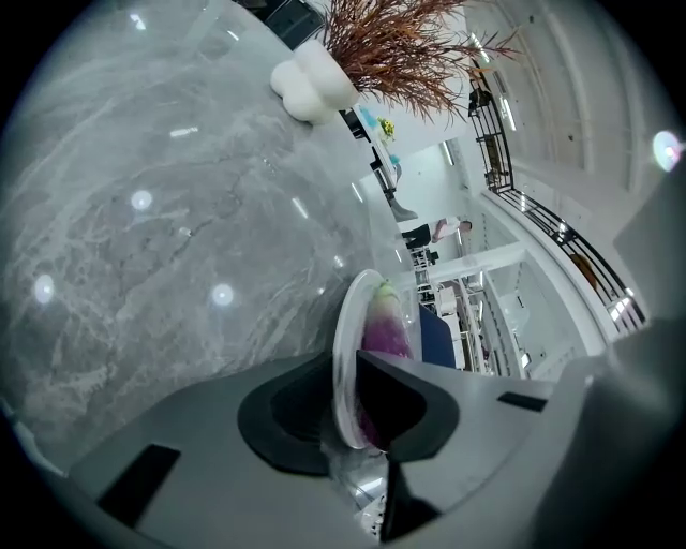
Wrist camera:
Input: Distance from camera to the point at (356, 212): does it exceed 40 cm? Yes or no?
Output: no
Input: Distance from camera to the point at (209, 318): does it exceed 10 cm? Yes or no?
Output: no
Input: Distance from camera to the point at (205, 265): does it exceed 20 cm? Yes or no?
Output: no
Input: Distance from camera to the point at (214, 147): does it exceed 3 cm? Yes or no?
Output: yes
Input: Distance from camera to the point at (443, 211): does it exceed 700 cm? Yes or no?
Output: no
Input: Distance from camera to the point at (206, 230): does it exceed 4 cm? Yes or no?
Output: yes
